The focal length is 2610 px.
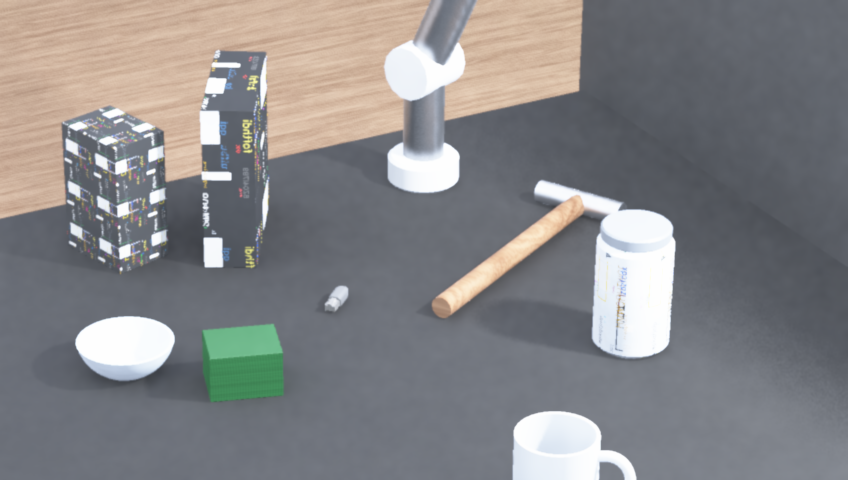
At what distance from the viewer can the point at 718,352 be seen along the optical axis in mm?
2794

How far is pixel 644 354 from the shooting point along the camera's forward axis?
2772mm

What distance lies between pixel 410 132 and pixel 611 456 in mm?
762

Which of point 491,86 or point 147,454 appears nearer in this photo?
point 147,454

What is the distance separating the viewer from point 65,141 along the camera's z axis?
9.610 ft

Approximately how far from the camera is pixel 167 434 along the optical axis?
2.630 m

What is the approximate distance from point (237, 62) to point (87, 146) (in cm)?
20.5

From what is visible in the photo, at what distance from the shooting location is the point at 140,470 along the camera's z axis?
256.9 cm

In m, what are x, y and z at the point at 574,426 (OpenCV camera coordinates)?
(0.144, 0.179, 2.500)

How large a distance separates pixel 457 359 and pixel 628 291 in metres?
0.197

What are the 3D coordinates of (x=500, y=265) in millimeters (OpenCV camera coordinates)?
(86, 29, 2922)

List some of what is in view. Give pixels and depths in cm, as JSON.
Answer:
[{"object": "bowl", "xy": [125, 347], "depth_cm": 276.9}]

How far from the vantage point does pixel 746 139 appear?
3099 millimetres

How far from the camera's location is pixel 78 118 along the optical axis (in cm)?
293.2

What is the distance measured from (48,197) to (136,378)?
1835mm

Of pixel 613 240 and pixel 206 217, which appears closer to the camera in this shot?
pixel 613 240

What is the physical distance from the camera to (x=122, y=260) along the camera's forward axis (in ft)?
9.608

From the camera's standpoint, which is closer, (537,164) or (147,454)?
(147,454)
